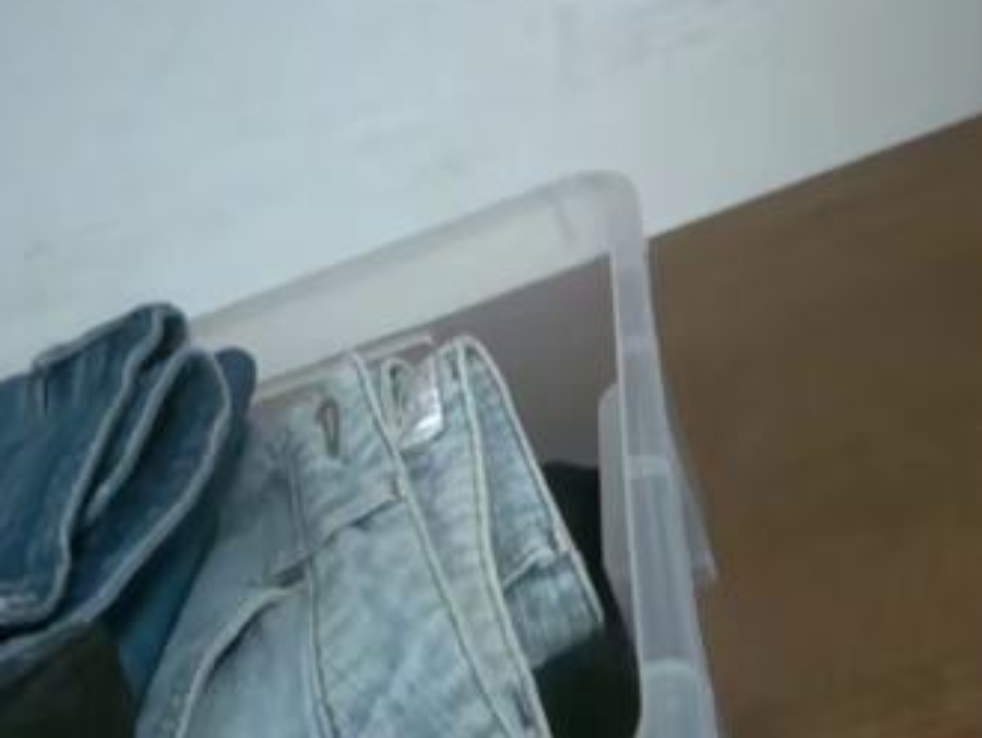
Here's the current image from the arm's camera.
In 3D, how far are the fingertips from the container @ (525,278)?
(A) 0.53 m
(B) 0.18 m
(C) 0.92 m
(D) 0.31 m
(D) 0.31 m
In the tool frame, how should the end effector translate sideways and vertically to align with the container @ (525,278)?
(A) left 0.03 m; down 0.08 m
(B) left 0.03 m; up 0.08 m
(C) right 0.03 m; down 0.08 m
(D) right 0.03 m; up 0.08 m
(A) left 0.03 m; down 0.08 m
